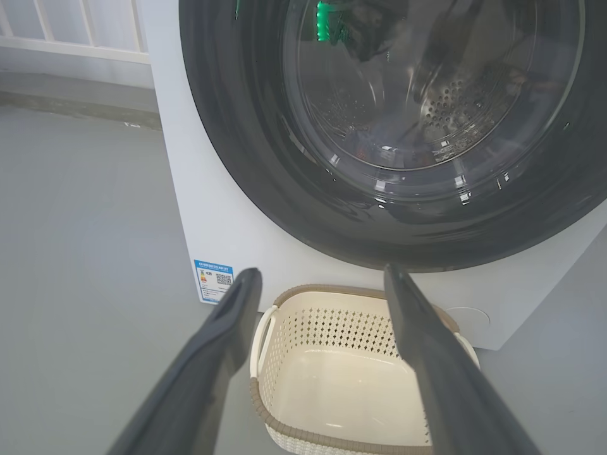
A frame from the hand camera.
[request] Estimate the distance between the camera and the point at (x=9, y=141).
A) 39.2 in
B) 27.6 in
[reply] A)
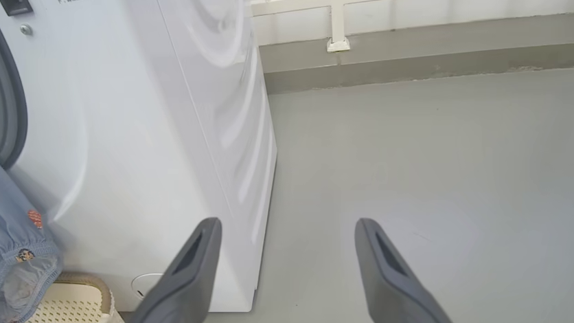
[request] Estimate the distance between the camera and the point at (x=454, y=76).
A) 21.6 in
B) 116.4 in
C) 37.9 in
D) 66.4 in
[reply] C)
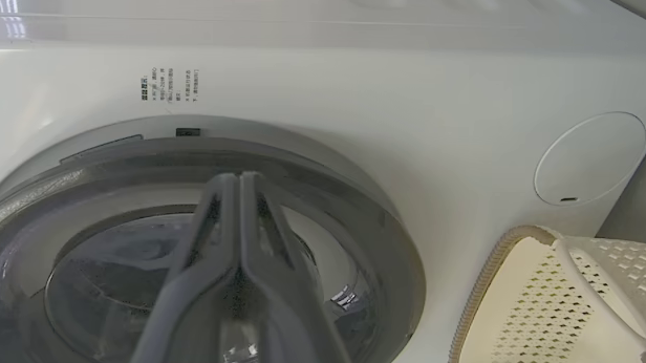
[request] Estimate the distance between the camera and the point at (x=489, y=213).
A) 173.8 in
B) 85.2 in
C) 20.4 in
D) 41.7 in
[reply] C)
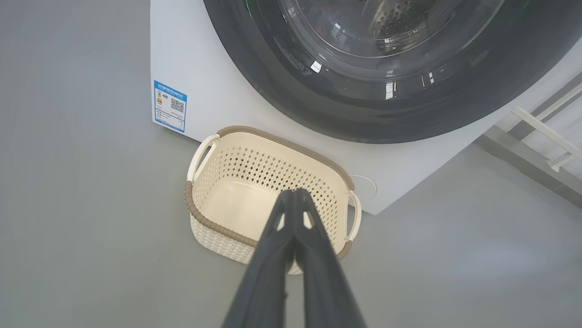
[request] Estimate the distance between the camera and the point at (x=143, y=205).
A) 10.7 in
B) 17.6 in
[reply] B)
